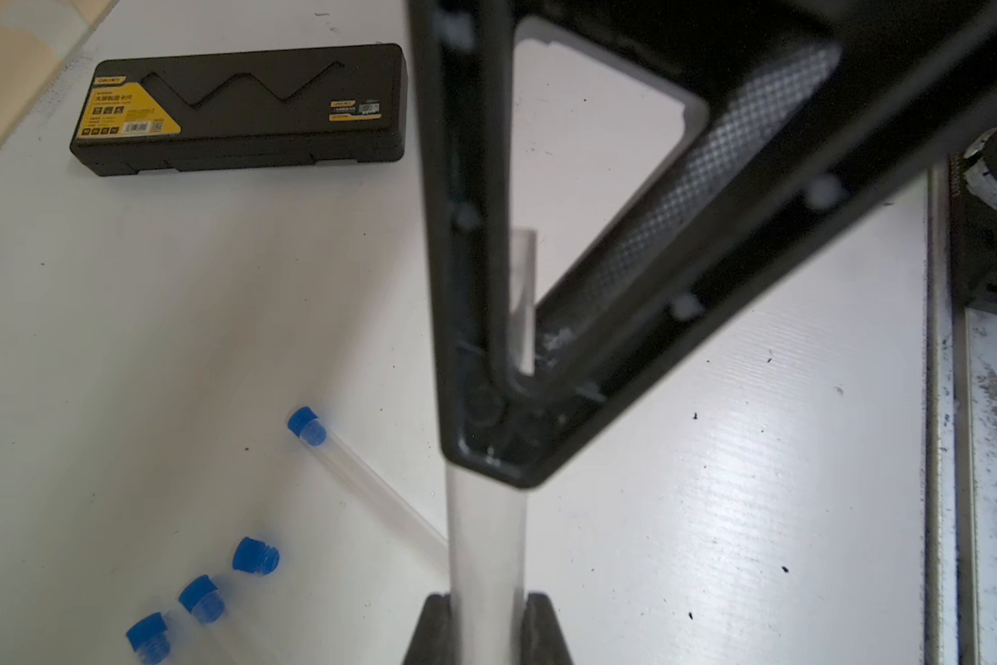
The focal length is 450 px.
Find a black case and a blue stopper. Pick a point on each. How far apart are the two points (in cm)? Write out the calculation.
Black case: at (307, 105), depth ≈ 33.6 cm
Blue stopper: at (253, 555), depth ≈ 24.7 cm
Difference in the image plane ≈ 27.8 cm
Depth difference = 33.6 − 24.7 = 8.9 cm
Straight-line distance = √(difference in the image plane² + depth difference²) = √(27.8² + 8.9²) = 29.2 cm
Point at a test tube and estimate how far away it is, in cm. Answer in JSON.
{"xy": [388, 505], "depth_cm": 26.4}
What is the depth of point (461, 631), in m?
0.085
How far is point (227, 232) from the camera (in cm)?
33.2
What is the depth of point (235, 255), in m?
0.325
